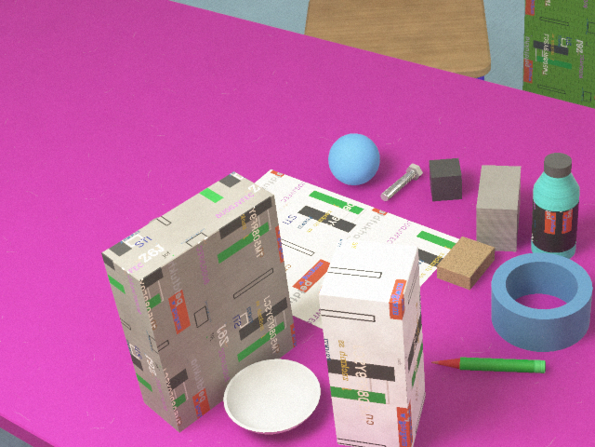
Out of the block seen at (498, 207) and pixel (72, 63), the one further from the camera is pixel (72, 63).
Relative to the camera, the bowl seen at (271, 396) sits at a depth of 44.8 inches.
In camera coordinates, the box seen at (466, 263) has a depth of 49.0 inches.
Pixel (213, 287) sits 41.8 inches from the camera.
